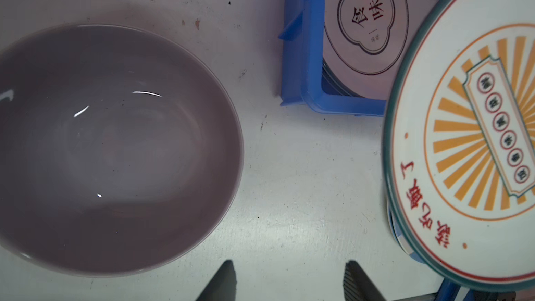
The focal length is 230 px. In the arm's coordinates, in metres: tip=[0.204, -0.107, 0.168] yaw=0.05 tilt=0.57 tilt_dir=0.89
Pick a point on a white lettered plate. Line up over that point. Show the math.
White lettered plate: pixel (499, 160)
Where the gripper would land: (226, 188)
Offset right in the picture ≈ 0.158 m
Offset up in the picture ≈ 0.036 m
Picture right, in the arm's axes = (cos(yaw), sin(yaw)) = (cos(0.05), sin(0.05)) = (0.999, 0.050)
Picture up, in the arm's axes = (-sin(yaw), cos(yaw)) = (-0.050, 0.999)
Move = offset right · picture right + offset up · picture up = 0.158 · (0.999, 0.050) + 0.036 · (-0.050, 0.999) = (0.156, 0.044) m
Goal = tip + move = (0.204, -0.107) + (0.156, 0.044) = (0.360, -0.063) m
Distance to move = √(0.156² + 0.044²) = 0.162 m
Lined up already (within 0.02 m)? 0.162 ≥ 0.02, so no
